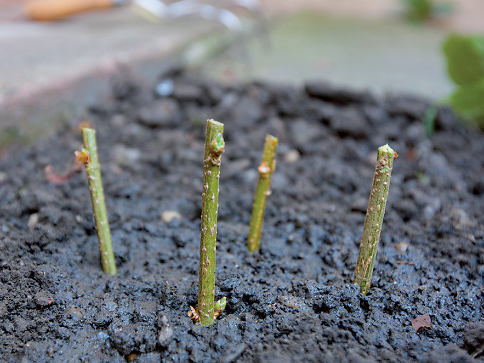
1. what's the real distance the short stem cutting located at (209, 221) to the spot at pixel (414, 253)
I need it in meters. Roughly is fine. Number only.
0.15
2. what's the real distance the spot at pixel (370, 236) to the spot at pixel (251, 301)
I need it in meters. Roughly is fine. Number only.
0.08
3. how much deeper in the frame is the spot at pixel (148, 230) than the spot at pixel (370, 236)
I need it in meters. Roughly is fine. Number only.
0.09
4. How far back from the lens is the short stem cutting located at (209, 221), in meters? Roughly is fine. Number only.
0.33
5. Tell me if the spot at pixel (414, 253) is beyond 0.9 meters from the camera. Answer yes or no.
No
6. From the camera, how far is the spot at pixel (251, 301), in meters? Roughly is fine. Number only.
0.36
